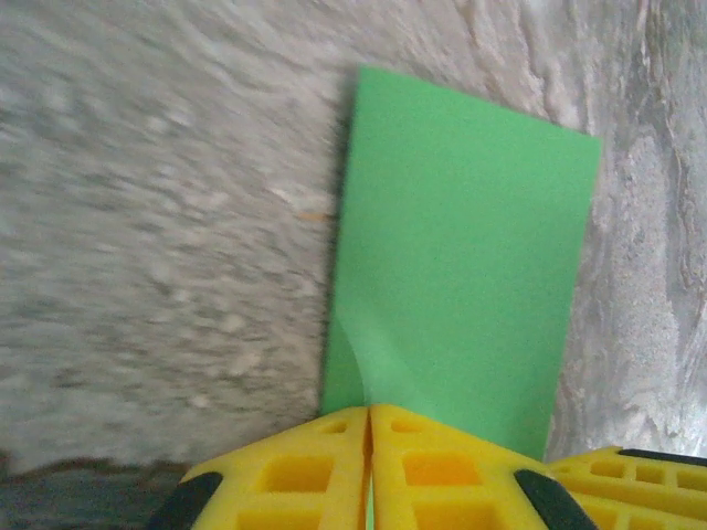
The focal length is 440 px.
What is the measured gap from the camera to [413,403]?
0.102 m

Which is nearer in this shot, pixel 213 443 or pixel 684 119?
pixel 213 443

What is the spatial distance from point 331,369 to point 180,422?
1.12 inches

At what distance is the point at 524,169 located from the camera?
0.111 m

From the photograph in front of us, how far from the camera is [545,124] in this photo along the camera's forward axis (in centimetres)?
11.2

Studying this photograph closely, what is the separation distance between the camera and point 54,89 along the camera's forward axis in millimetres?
50

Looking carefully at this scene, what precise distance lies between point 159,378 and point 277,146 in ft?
0.130

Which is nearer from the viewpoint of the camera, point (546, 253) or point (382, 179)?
point (382, 179)

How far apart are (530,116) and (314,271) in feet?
0.232

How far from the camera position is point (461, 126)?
9.3 cm

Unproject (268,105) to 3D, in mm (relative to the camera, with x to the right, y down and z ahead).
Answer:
(-14, -25, 66)

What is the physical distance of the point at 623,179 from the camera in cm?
15.0

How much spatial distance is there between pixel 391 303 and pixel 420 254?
0.013m

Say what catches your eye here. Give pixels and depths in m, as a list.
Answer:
- table (133,243): 0.058 m

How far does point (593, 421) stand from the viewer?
0.180m

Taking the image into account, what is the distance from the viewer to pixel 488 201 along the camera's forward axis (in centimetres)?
10.5

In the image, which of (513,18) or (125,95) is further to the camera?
(513,18)

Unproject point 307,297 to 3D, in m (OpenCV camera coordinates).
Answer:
(-0.009, 0.006, 0.078)
